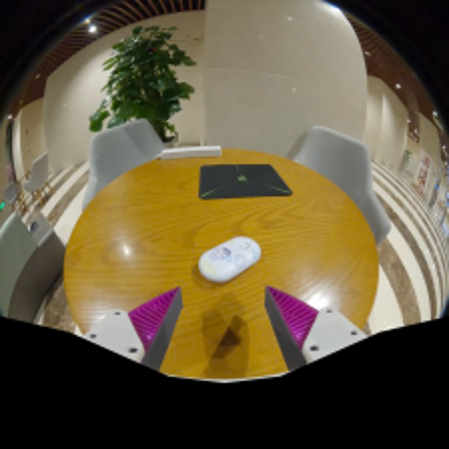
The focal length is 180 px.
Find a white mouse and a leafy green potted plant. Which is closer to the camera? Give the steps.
White mouse: at (223, 263), depth ≈ 25.7 cm
Leafy green potted plant: at (153, 89), depth ≈ 106.8 cm
Comparison: 25.7 < 106.8
Closer: white mouse
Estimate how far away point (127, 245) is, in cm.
30.8
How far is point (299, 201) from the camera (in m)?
0.42
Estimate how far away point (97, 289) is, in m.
0.23
